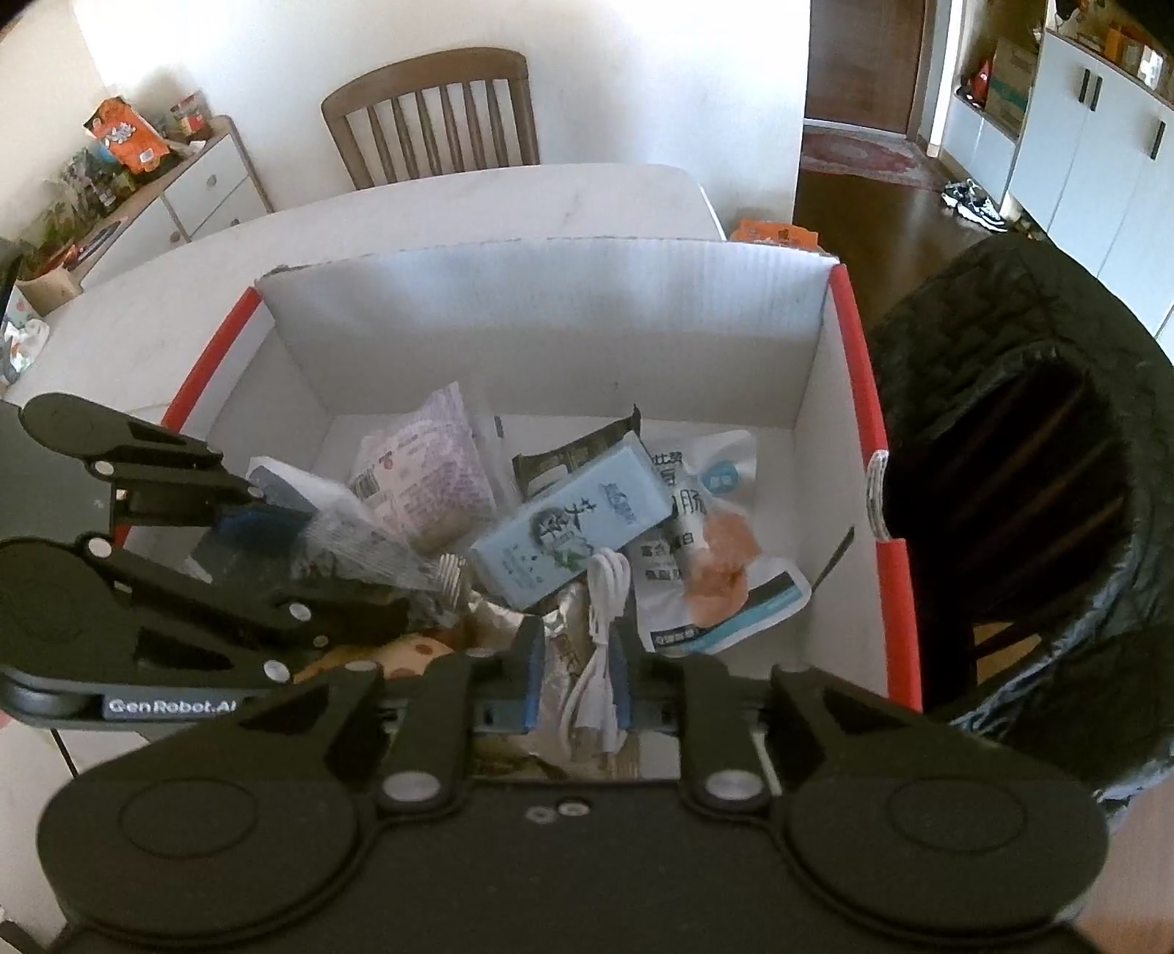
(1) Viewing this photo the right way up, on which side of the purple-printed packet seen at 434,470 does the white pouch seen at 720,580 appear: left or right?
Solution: right
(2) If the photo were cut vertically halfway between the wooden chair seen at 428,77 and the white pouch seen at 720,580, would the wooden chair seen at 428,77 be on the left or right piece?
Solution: left
